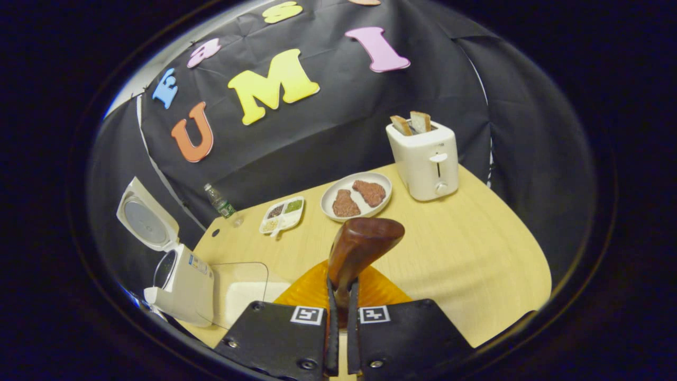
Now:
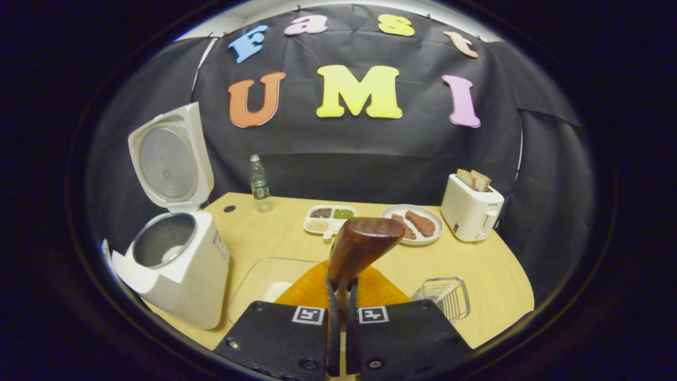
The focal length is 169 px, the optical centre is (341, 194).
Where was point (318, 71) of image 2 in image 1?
[228, 85]
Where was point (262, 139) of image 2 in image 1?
[216, 164]
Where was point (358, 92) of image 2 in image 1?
[269, 87]
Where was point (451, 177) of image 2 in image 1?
[387, 128]
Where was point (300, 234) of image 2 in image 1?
[260, 237]
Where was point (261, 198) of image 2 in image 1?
[228, 216]
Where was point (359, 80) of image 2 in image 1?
[266, 76]
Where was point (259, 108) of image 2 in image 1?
[200, 140]
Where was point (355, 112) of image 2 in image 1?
[274, 106]
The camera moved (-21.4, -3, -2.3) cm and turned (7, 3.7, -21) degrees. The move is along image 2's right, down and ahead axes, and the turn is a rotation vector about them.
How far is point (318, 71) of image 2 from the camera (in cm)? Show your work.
Same point in image 1: (228, 85)
Lens distortion: too large to triangulate
Depth ≈ 53.6 cm
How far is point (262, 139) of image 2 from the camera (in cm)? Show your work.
Same point in image 1: (216, 164)
Lens distortion: too large to triangulate
Depth ≈ 66.6 cm
